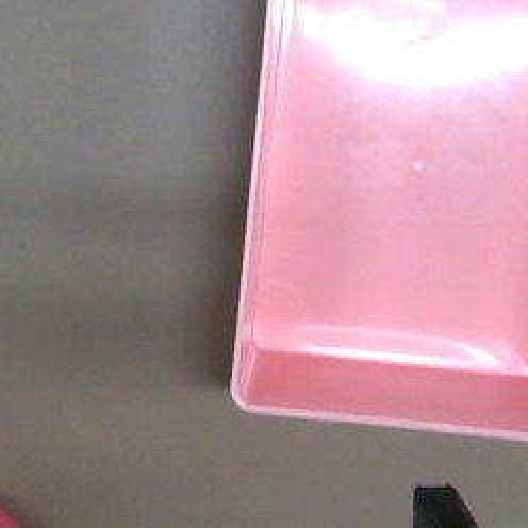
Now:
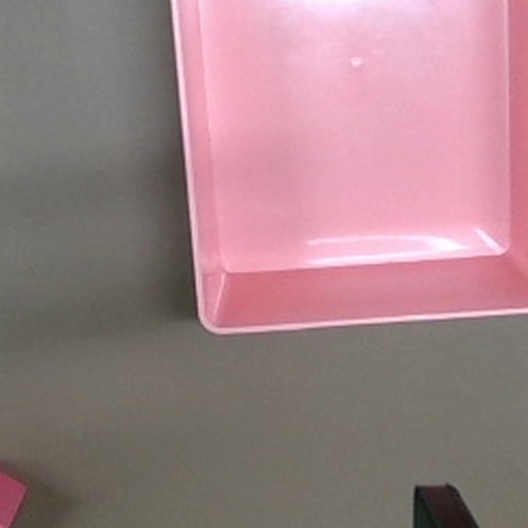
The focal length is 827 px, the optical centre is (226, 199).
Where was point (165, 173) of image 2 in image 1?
[214, 240]
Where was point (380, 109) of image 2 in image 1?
[434, 215]
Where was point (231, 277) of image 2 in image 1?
[261, 353]
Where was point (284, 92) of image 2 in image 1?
[344, 182]
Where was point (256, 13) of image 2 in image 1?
[331, 103]
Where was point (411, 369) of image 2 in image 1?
[422, 474]
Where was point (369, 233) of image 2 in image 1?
[403, 332]
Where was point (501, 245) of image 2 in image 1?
out of view
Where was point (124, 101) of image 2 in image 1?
[188, 164]
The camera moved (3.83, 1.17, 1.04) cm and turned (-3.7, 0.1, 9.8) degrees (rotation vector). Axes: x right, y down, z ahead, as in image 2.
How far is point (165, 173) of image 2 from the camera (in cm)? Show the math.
Same point in image 1: (214, 240)
Lens distortion: small
Corrected for the turn = (214, 240) rotated by (3.7, -0.1, -9.8) degrees = (215, 188)
Disparity in x = 215 - 165 = 50 px
Pixels from centre = 215 - 226 = -11 px
Depth = (focal length * move right - pixels from centre * move ahead) / disparity = (827 * 3.83 - (-11) * 1.04) / 50 = (3167.41 - (-11.44)) / 50 = 3178.85 / 50 = 63.6 cm
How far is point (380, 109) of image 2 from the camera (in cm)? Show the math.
Same point in image 1: (434, 215)
Lens distortion: small
Corrected for the turn = (434, 215) rotated by (3.7, -0.1, -9.8) degrees = (428, 126)
Disparity in x = 428 - 380 = 48 px
Pixels from centre = 428 - 226 = 202 px
Depth = (focal length * move right - pixels from centre * move ahead) / disparity = (827 * 3.83 - 202 * 1.04) / 48 = (3167.41 - 210.08) / 48 = 2957.33 / 48 = 61.6 cm
